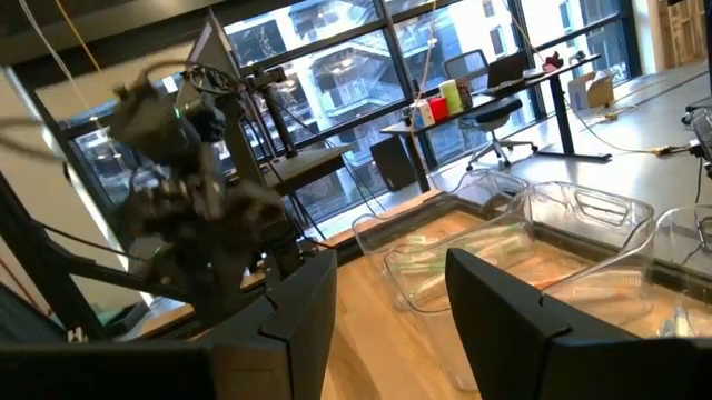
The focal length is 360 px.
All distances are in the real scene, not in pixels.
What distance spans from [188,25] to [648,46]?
16.509ft

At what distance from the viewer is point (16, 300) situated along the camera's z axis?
2.603 meters

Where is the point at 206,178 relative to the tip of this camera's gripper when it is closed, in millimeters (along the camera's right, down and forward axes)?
(-176, -41, 270)

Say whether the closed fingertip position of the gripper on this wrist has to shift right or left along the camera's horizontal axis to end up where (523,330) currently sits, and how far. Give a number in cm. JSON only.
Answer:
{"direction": "right", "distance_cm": 1.8}

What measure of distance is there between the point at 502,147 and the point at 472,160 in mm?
320

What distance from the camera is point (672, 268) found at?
0.376m

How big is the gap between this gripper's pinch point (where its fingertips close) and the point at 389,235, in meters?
0.644

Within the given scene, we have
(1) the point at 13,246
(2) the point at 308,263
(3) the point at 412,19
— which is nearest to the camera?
(2) the point at 308,263

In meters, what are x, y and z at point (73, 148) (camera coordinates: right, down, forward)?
(-2.482, -0.441, 3.056)

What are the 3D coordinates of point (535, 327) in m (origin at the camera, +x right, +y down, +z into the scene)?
(0.029, 0.022, 0.061)

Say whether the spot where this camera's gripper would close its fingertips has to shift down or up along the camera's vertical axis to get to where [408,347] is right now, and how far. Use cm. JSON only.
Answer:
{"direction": "down", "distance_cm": 16.2}

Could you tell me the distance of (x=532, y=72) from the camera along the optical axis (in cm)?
272.4

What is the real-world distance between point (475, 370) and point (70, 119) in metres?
3.916

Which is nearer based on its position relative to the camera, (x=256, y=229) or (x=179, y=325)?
(x=256, y=229)

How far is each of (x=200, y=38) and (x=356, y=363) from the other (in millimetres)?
1186

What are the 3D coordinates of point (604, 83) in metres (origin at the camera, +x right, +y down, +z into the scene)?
(2.636, -1.266, 3.894)

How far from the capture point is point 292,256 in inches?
28.00

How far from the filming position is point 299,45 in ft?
11.478

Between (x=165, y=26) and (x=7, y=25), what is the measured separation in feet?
3.482

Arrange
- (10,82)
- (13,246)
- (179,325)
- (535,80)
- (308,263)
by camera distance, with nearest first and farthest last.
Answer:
(308,263), (13,246), (179,325), (535,80), (10,82)

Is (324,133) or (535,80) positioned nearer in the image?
(535,80)

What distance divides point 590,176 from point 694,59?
3.075m

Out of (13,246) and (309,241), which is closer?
(13,246)

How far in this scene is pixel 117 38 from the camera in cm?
296.0

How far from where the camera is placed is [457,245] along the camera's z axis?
54.9 cm

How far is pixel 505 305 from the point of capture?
7.0 cm

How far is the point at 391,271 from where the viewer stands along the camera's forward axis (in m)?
0.619
